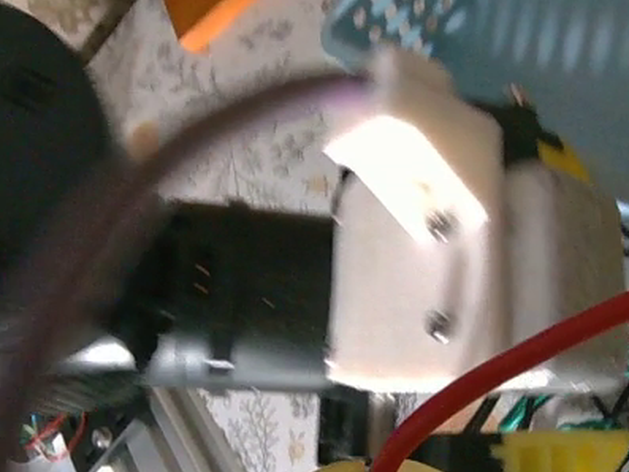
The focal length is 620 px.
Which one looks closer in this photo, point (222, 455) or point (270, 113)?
point (270, 113)

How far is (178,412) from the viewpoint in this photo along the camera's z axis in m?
0.406

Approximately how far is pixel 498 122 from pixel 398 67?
24mm

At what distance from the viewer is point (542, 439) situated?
0.556 feet

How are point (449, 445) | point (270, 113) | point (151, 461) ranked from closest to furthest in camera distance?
point (270, 113) → point (449, 445) → point (151, 461)

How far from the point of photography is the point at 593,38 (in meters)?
0.318

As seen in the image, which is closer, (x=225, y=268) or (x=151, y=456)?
(x=225, y=268)

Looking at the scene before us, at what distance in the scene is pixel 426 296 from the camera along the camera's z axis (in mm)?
120

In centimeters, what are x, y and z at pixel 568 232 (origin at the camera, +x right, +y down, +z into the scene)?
(4.6, -0.1, 10.8)

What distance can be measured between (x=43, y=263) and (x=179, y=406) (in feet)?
1.092

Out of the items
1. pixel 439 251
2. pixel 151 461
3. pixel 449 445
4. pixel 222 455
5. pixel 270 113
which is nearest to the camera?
pixel 270 113

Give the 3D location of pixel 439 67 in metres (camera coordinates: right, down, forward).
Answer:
(0.024, -0.032, 0.116)

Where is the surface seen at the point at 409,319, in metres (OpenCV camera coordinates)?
(0.019, 0.017, 0.123)

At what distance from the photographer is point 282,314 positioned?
0.545 feet

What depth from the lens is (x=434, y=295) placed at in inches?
4.63

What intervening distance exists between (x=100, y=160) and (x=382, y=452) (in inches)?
2.45

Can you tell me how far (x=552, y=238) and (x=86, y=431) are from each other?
408 mm

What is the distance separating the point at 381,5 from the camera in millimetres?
328

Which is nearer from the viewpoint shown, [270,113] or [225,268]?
[270,113]

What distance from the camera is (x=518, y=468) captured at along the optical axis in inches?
6.40

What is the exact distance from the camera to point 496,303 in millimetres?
107

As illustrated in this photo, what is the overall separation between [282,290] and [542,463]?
0.289 ft

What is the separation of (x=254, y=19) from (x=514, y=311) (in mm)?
429
